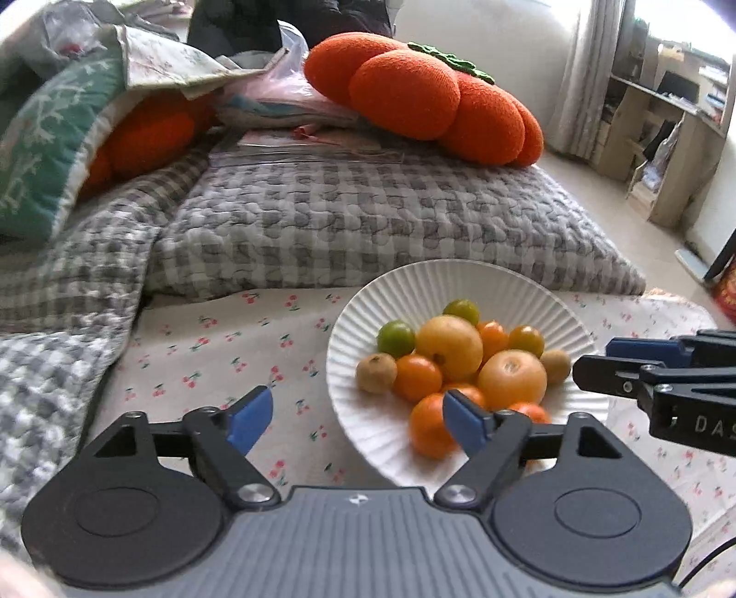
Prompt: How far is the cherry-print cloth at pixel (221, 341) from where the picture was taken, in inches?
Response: I'd say 11.0 in.

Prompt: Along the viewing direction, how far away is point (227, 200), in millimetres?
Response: 317 mm, roughly.

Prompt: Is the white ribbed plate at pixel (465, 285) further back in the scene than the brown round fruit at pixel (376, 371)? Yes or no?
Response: yes

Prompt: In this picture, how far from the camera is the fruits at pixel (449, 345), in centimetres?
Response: It's 22.7 cm away.

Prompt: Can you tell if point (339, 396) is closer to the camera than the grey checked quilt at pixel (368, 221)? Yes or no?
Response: yes

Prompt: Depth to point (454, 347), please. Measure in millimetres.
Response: Depth: 226 mm.

